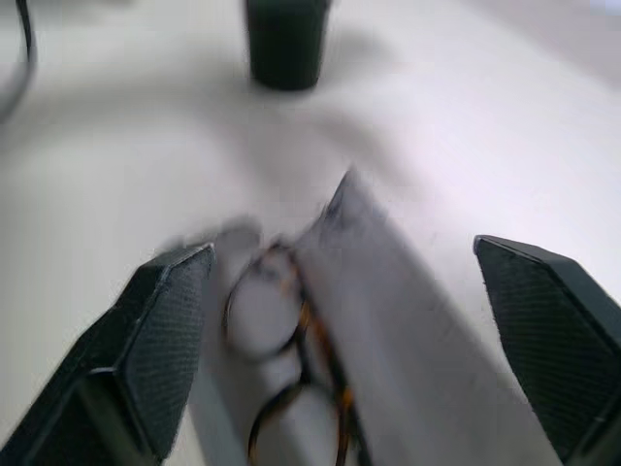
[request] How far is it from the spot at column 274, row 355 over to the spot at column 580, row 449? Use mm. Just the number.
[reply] 139
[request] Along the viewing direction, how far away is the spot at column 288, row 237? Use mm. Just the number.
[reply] 229
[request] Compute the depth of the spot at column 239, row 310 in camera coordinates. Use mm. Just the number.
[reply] 201
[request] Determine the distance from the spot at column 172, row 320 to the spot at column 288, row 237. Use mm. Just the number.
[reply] 157
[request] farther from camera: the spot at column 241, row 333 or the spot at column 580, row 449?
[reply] spot at column 241, row 333
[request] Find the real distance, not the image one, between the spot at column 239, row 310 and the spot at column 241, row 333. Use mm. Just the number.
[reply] 13
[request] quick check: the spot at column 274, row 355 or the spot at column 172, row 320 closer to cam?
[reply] spot at column 172, row 320
